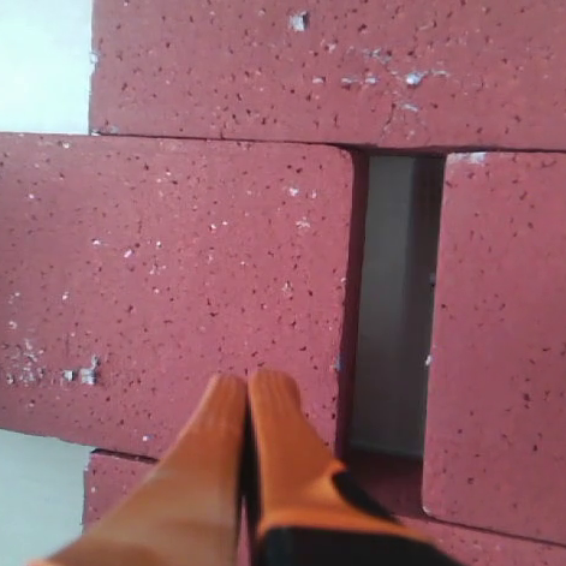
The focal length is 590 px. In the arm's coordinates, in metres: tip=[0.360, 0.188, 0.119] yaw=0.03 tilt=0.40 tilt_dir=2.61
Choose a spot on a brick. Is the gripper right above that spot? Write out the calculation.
Brick: at (534, 422)
Where the gripper would land: (332, 318)
Offset right in the picture ≈ 0.063 m
Offset up in the picture ≈ -0.026 m
Picture right, in the arm's axes = (cos(yaw), sin(yaw)) = (cos(0.03), sin(0.03)) = (1.000, 0.030)
Picture up, in the arm's axes = (-sin(yaw), cos(yaw)) = (-0.030, 1.000)
Move = offset right * picture right + offset up * picture up = 0.063 * (1.000, 0.030) + (-0.026) * (-0.030, 1.000) = (0.064, -0.024) m
Goal = tip + move = (0.360, 0.188) + (0.064, -0.024) = (0.424, 0.164) m
Length of the move = sqrt(0.064^2 + (-0.024)^2) = 0.068 m
Lined up (within 0.02 m)? 0.068 >= 0.02, so no
